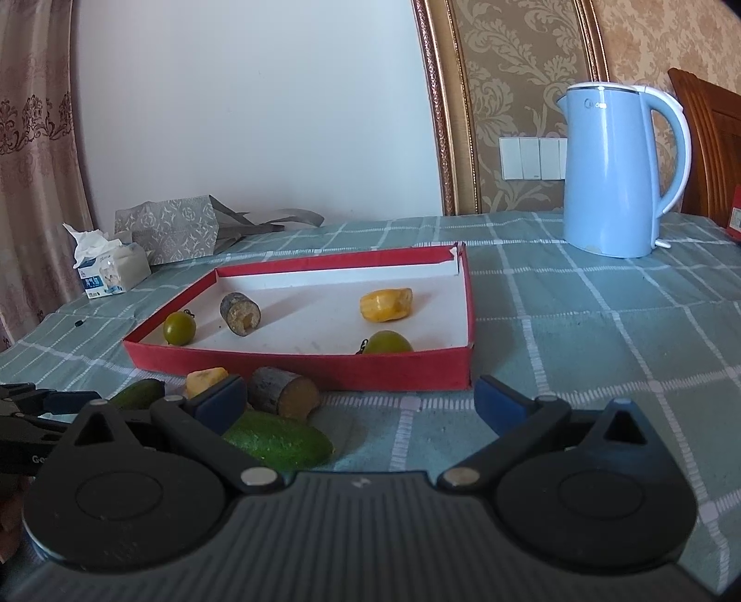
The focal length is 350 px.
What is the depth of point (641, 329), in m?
0.224
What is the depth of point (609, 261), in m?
0.355
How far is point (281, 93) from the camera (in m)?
0.750
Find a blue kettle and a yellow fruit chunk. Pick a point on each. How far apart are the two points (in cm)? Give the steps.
Blue kettle: at (616, 205), depth: about 34.6 cm
Yellow fruit chunk: at (387, 304), depth: about 29.7 cm
Offset across the image: about 33.2 cm
Depth offset = 34.6 - 29.7 = 4.9 cm
Total distance = sqrt(offset across the image^2 + depth offset^2) = sqrt(33.2^2 + 4.9^2) = 33.6 cm
